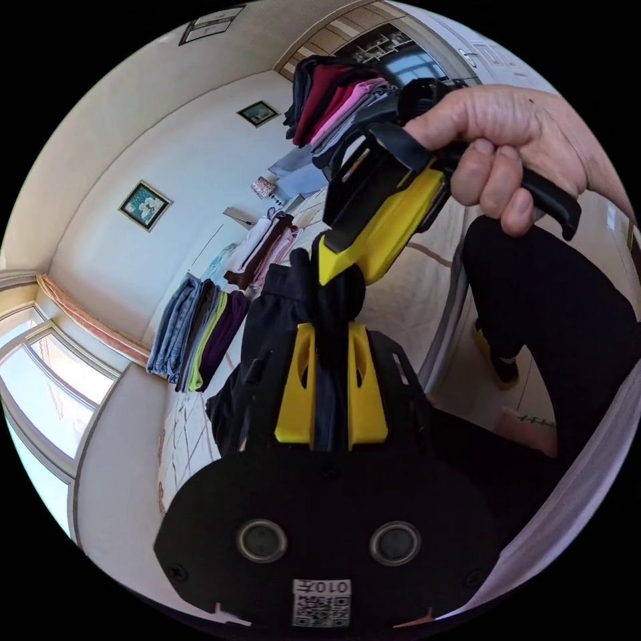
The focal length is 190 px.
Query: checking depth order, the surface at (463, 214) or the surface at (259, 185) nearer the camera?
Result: surface at (463, 214)
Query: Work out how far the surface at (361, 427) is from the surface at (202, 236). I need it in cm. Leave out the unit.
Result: 317.6
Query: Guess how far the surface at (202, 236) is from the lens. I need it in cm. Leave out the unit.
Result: 229.0
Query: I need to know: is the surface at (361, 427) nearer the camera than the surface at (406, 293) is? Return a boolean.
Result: true
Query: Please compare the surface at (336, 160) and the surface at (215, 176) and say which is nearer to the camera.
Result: surface at (336, 160)
